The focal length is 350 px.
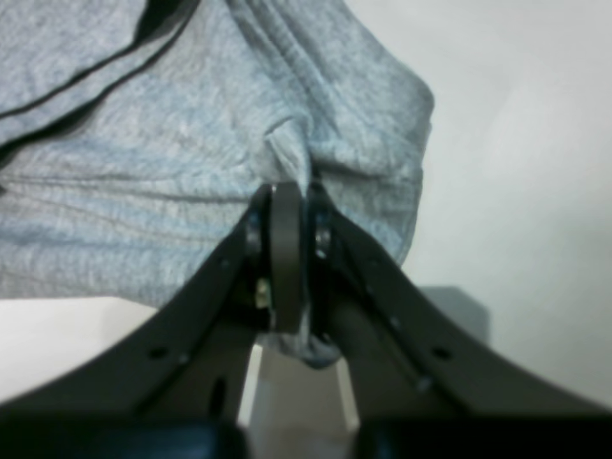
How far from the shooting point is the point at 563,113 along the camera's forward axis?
110 mm

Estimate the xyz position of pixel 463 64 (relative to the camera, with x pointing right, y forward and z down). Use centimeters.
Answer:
(5.2, 11.2, -5.4)

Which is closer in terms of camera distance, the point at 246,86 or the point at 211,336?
the point at 211,336

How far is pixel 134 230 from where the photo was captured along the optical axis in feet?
0.410

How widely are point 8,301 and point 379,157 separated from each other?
0.485 feet

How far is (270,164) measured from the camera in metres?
0.116

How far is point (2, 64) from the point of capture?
0.129 m

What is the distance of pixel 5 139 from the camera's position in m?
0.127

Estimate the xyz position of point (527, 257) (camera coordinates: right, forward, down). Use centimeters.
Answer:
(7.4, 11.4, 0.9)

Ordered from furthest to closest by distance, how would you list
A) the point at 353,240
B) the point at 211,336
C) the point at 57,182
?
the point at 57,182
the point at 353,240
the point at 211,336

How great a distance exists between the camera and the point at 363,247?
0.088 meters

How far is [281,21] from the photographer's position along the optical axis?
0.117 meters

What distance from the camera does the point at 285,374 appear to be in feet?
0.417

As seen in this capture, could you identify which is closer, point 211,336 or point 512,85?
point 211,336

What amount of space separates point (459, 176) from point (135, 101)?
11.7 centimetres

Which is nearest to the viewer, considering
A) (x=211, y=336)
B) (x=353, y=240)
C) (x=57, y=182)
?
(x=211, y=336)

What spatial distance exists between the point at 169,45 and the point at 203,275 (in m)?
0.092

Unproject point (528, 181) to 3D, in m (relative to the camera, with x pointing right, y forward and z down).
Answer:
(0.074, 0.113, -0.016)

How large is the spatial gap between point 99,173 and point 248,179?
0.053 metres

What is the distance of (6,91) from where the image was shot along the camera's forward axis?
0.128 meters

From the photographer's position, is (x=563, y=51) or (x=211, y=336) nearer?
(x=211, y=336)

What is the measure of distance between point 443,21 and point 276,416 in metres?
0.148
